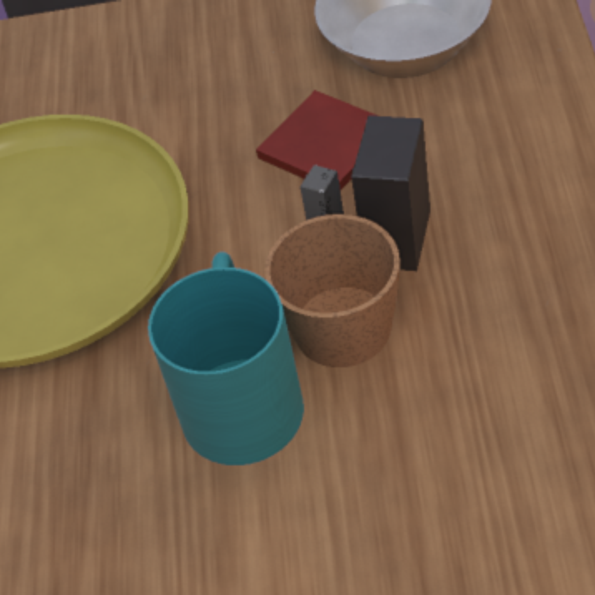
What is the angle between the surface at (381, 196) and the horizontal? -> approx. 90 degrees
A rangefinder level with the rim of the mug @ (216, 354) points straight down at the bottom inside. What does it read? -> approx. 3.3 inches
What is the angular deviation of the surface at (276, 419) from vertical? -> approx. 0 degrees
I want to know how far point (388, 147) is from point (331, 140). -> approx. 4.8 inches
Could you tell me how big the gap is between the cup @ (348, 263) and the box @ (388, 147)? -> approx. 0.4 inches
